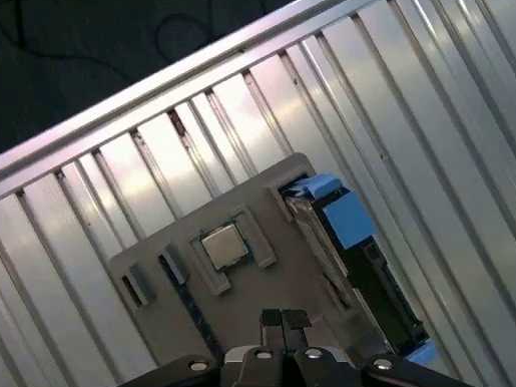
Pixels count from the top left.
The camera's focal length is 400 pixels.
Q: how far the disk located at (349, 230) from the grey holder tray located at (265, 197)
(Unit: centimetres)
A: approx 15.5 centimetres
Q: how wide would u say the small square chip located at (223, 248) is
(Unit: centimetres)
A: I'd estimate 3.3 centimetres.
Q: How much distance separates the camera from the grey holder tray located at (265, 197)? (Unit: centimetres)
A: 36.6 centimetres.
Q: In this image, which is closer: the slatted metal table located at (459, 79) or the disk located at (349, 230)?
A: The disk sits closer.
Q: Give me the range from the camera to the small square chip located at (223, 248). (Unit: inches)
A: The depth is 13.8 inches.
